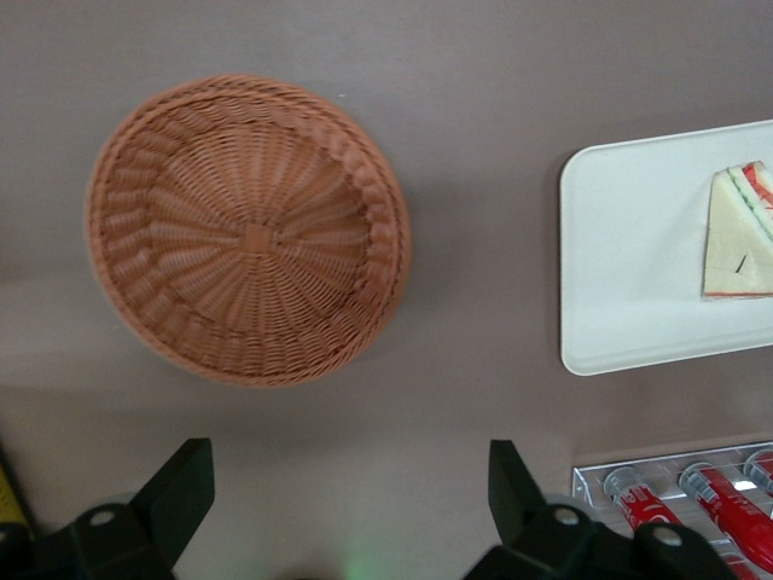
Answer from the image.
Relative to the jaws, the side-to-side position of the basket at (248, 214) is 13 cm to the left.
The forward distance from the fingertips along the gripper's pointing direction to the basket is 32 cm.
